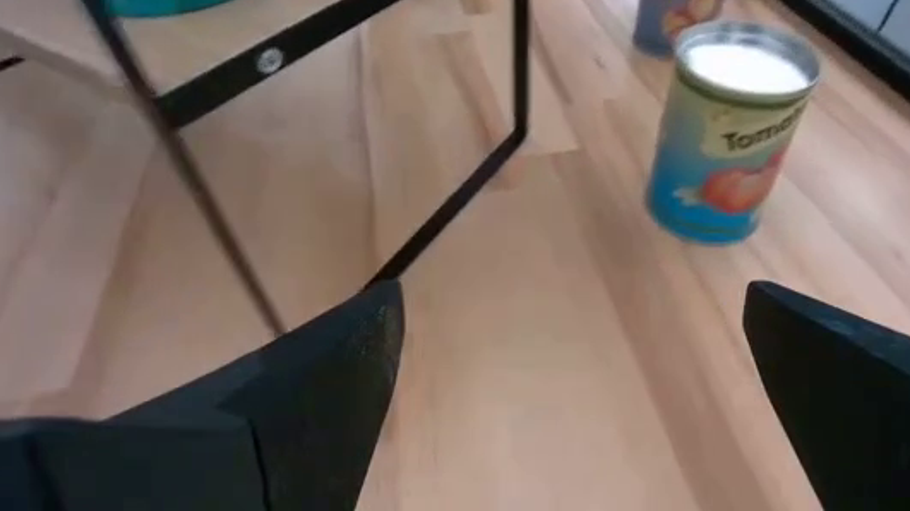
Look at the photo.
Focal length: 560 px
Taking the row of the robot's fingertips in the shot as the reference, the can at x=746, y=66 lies above it.
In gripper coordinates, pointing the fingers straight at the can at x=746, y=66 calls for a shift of 4 inches right and 1 inch up.
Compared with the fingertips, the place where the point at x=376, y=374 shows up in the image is lower.
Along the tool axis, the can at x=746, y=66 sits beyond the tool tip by 7 inches.
